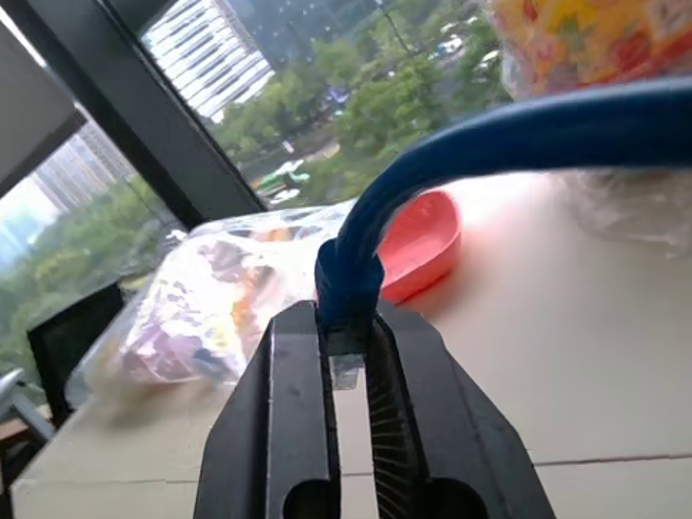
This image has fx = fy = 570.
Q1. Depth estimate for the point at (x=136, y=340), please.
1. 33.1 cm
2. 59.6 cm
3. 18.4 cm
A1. 2. 59.6 cm

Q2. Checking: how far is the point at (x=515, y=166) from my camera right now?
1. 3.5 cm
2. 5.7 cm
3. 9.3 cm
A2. 2. 5.7 cm

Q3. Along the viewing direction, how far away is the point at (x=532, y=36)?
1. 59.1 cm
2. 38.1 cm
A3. 2. 38.1 cm

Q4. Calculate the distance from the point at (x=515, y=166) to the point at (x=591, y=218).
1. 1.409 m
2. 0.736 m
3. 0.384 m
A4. 3. 0.384 m

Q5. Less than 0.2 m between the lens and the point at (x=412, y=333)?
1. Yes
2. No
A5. 1. Yes

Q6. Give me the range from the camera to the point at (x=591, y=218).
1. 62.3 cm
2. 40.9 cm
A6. 2. 40.9 cm

